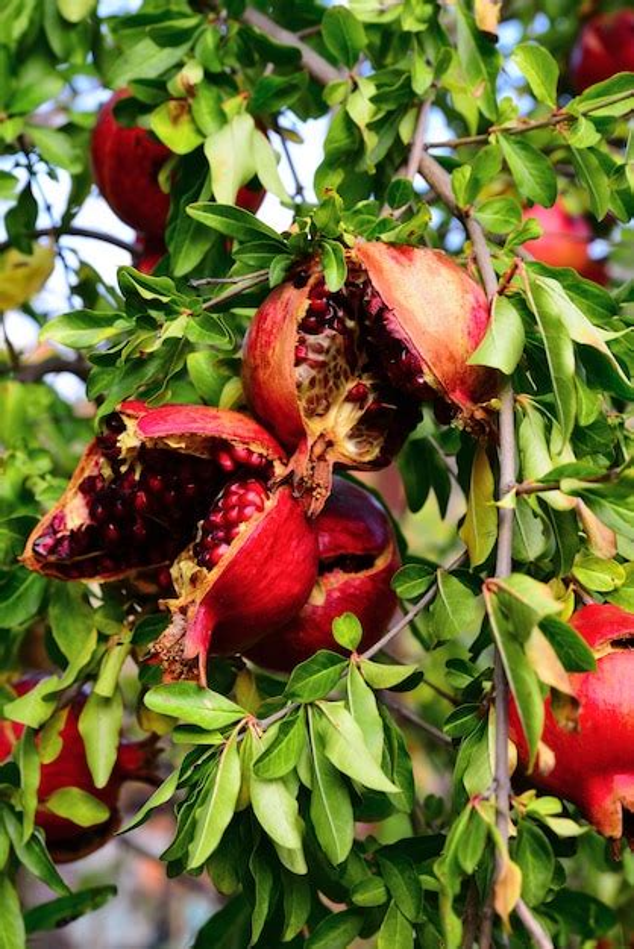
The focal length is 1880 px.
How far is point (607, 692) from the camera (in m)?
0.682
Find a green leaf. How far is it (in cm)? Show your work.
Pixel: (329, 804)
Endpoints: (311, 710), (342, 861)
Apparent span = √((342 - 311)² + (861 - 710)²) = 154 px
Actual span ≈ 5.7 cm
Distance = focal length × actual span / apparent span = 1880 × 5.7 / 154 = 69.6 cm
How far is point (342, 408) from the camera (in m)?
0.757
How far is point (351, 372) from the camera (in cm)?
76.5
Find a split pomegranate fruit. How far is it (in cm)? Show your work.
Pixel: (187, 526)
Endpoints: (81, 460), (302, 602)
Apparent span = √((302 - 81)² + (602 - 460)²) = 263 px
Actual span ≈ 10.6 cm
Distance = focal length × actual span / apparent span = 1880 × 10.6 / 263 = 75.8 cm
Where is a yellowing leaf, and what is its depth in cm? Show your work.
Pixel: (480, 511)
Endpoints: (477, 566), (483, 447)
Apparent span = √((483 - 477)² + (566 - 447)²) = 119 px
Actual span ≈ 4.6 cm
Distance = focal length × actual span / apparent span = 1880 × 4.6 / 119 = 72.7 cm
